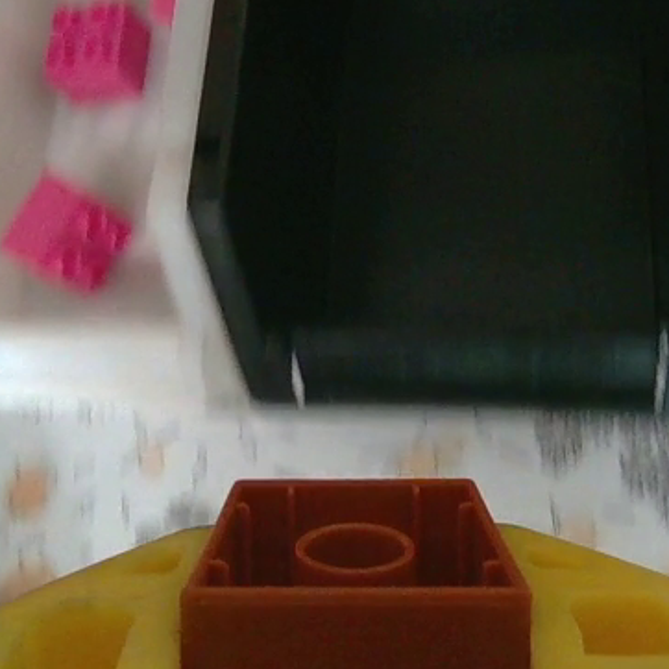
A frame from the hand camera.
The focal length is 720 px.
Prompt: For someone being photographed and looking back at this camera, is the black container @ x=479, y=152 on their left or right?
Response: Left.

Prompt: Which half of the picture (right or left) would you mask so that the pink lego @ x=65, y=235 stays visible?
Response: Right.

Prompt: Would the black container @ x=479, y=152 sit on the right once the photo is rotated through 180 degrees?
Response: No.

